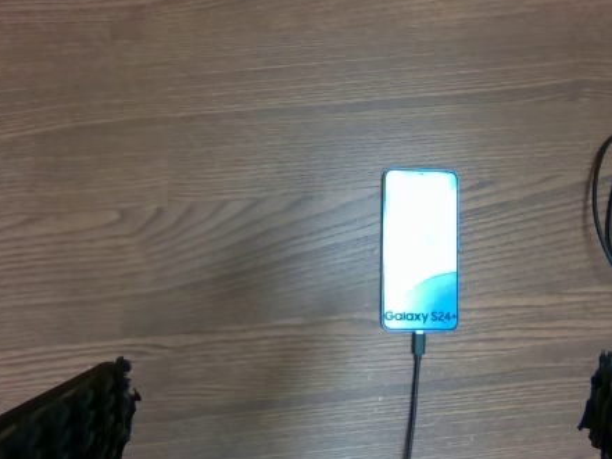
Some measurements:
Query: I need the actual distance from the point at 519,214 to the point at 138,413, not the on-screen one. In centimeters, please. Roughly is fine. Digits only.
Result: 42
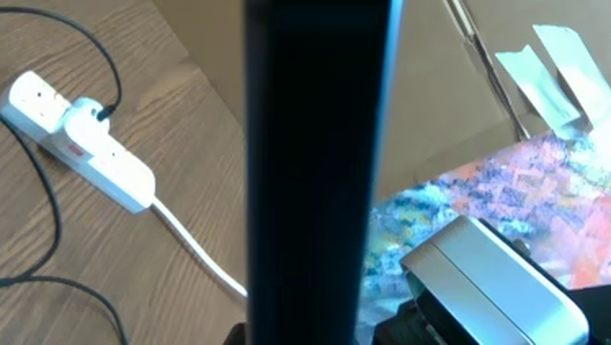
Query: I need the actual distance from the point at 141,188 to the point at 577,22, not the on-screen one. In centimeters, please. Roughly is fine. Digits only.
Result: 72
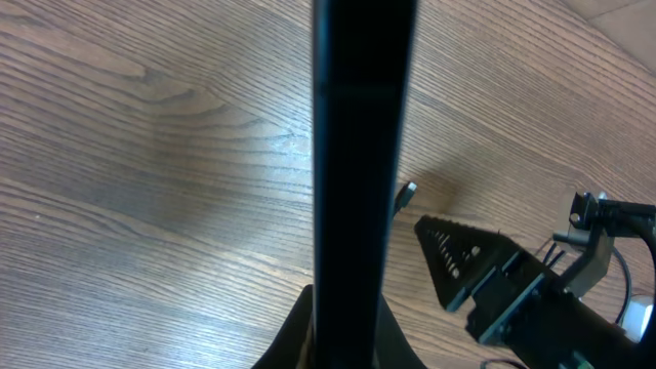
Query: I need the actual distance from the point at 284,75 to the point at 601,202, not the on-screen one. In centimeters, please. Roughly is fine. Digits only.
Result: 26
